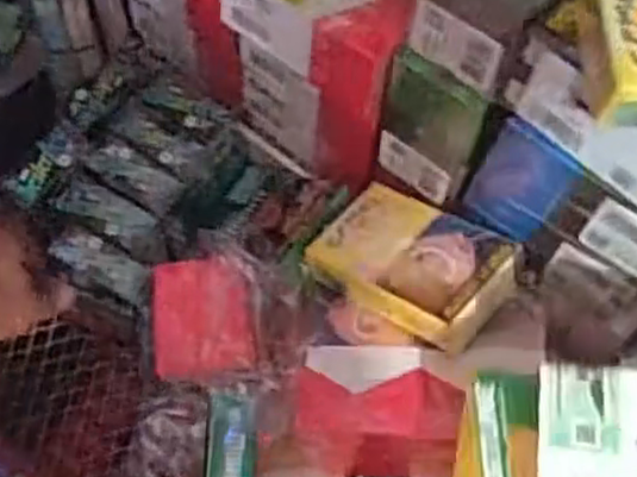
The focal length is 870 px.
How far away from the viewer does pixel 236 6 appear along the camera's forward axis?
404 mm

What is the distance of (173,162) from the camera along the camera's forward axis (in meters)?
0.467

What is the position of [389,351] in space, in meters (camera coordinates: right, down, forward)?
(0.033, 0.053, 0.411)

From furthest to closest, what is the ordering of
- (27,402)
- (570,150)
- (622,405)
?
1. (27,402)
2. (570,150)
3. (622,405)

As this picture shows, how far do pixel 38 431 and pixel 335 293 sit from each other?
20.8cm

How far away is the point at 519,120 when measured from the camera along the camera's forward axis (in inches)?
14.05

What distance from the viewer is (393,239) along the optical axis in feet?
1.395

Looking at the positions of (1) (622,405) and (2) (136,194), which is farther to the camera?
(2) (136,194)

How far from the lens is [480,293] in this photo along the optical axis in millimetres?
394

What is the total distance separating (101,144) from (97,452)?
18.3 centimetres

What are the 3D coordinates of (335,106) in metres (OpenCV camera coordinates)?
(0.008, -0.067, 0.441)

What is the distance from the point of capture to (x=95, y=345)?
1.753 feet

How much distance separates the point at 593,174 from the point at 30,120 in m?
0.345

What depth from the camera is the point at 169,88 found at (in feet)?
1.596

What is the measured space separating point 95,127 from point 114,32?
0.084m

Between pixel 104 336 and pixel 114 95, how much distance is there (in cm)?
15.3

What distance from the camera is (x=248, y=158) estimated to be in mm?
527

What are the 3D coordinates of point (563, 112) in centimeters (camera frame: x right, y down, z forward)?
(9.3, -4.8, 33.6)

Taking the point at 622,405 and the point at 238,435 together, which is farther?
the point at 238,435

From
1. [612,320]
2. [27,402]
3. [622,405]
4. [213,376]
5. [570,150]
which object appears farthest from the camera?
[27,402]

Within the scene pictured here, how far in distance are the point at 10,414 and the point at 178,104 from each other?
21.1 centimetres

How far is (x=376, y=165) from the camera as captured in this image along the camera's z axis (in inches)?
18.12
